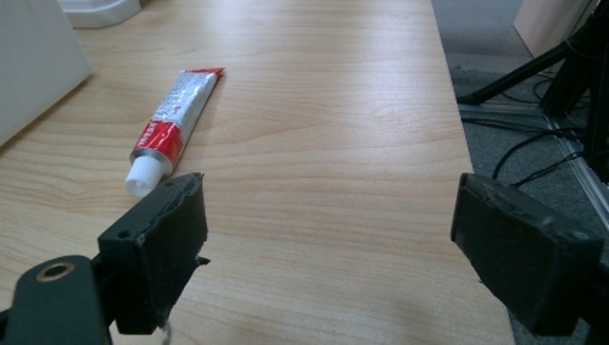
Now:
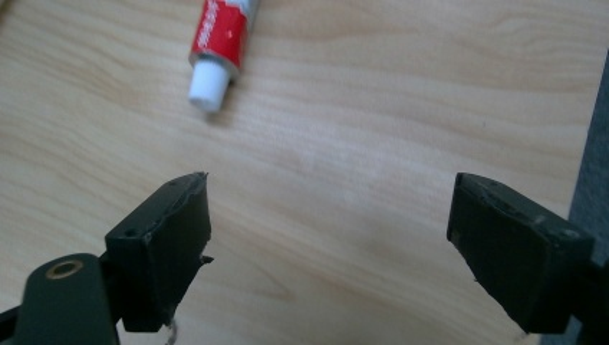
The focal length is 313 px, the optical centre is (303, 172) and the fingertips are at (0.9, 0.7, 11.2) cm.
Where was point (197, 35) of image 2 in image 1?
[138, 141]
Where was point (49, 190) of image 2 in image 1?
out of view
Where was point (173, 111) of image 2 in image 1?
[113, 206]
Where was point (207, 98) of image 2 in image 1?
[141, 180]
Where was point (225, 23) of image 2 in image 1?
[161, 131]
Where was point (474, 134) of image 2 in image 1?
[378, 178]
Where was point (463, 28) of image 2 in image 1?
[350, 118]
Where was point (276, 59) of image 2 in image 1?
[206, 158]
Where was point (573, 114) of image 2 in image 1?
[453, 151]
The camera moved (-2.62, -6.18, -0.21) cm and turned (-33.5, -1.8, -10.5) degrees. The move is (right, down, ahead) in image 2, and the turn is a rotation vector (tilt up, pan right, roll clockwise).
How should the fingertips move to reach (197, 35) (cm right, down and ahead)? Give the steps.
In image 1: (138, 141)
Lens distortion: small
Without the rotation = (138, 141) rotated by (33.5, 1.8, 10.5) degrees = (131, -123)
Shift in y = -123 − 35 = -158 px
Pixels from centre = -123 − 172 = -295 px
Depth = (focal length × move down − pixels from centre × move ahead) ÷ shift = (313 × (-6.18) − (-295) × (-0.21)) ÷ (-158) = (-1934.34 − 61.95) ÷ (-158) = -1996.29 ÷ (-158) = 12.6 cm
Right of the camera = (x − centre x) × depth ÷ focal length = (197 − 303) × 12.6 ÷ 313 = -4.3 cm
Down from the camera = (y − centre y) × depth ÷ focal length = (35 − 172) × 12.6 ÷ 313 = -5.5 cm
From the fingertips = (right, down, depth) − fingertips = (-4.3, -5.5, 12.6) − (0.9, 0.7, 11.2) = (-5.2, -6.2, 1.4) cm
Is that point where the fingertips would close? no
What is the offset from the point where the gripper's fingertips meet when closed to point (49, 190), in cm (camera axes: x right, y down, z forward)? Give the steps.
In image 1: out of view, so can't triangulate
Estimated depth ≈ 13.5 cm
Right of the camera = (x − centre x) × depth ÷ focal length = (49 − 303) × 13.5 ÷ 313 = -11.0 cm
Down from the camera = (y − centre y) × depth ÷ focal length = (190 − 172) × 13.5 ÷ 313 = 0.8 cm
From the fingertips = (right, down, depth) − fingertips = (-11.0, 0.8, 13.5) − (0.9, 0.7, 11.2) = (-11.9, 0.1, 2.3) cm
Is that point where the fingertips would close? no
